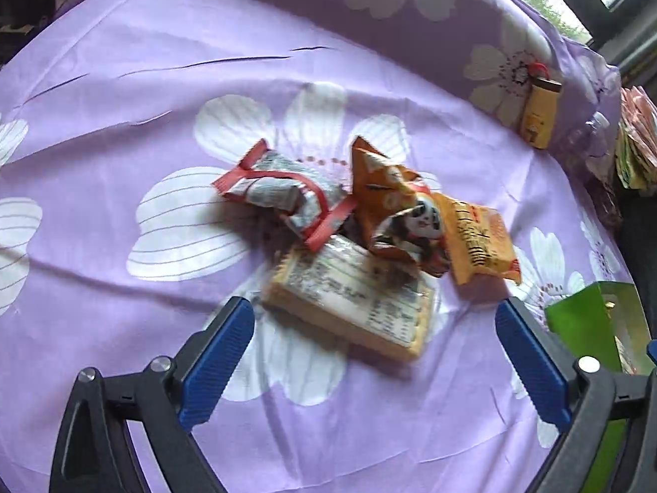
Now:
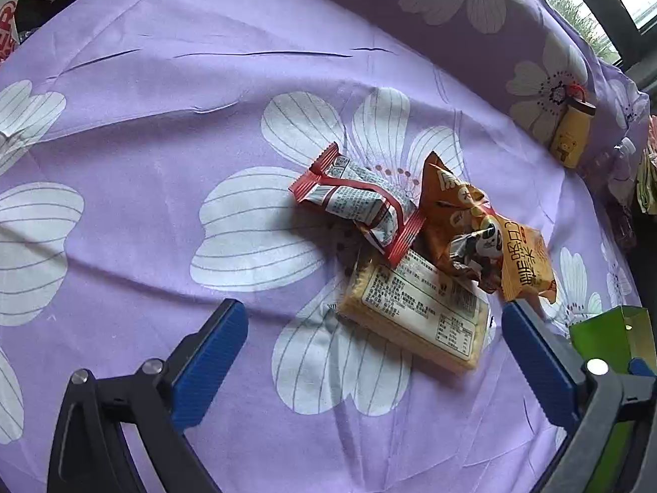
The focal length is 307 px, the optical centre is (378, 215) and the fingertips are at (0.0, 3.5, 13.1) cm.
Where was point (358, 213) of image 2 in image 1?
[277, 201]
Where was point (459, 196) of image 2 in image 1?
[387, 177]
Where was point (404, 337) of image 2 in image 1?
[334, 323]
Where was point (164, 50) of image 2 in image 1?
[110, 72]
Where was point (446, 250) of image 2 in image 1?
[373, 231]
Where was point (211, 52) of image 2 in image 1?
[152, 68]
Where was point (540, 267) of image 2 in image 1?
[496, 247]
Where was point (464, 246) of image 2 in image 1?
[391, 226]
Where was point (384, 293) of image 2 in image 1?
[305, 279]
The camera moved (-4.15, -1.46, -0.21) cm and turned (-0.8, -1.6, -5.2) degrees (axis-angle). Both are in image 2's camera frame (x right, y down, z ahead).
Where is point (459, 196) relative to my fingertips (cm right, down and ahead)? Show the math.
Match in image 1: (387, 177)
Lens distortion: small
With the camera's turn undone = (387, 177) rotated by (0.8, 1.6, 5.2) degrees = (399, 174)
Disparity in x = 399 − 459 = -60 px
Pixels from centre = 399 − 378 = 21 px
Depth = (focal length × move right − pixels from centre × move ahead) ÷ disparity = (307 × (-4.15) − 21 × (-0.21)) ÷ (-60) = (-1274.05 − (-4.41)) ÷ (-60) = -1269.64 ÷ (-60) = 21.2 cm
Right of the camera ≈ 5.8 cm
Down from the camera ≈ -1.3 cm
Offset = (right, down, depth) − fingertips = (5.8, -1.3, 21.2) − (0.0, 3.5, 13.1) = (5.8, -4.8, 8.1) cm
If I closed now, would that point be between the fingertips? no
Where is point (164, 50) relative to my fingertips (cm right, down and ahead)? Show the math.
Match in image 1: (110, 72)
Lens distortion: too large to triangulate
Depth ≈ 15.6 cm
Right of the camera ≈ -15.4 cm
Down from the camera ≈ -11.8 cm
Offset = (right, down, depth) − fingertips = (-15.4, -11.8, 15.6) − (0.0, 3.5, 13.1) = (-15.4, -15.3, 2.5) cm
If I closed now, would that point be between the fingertips? no
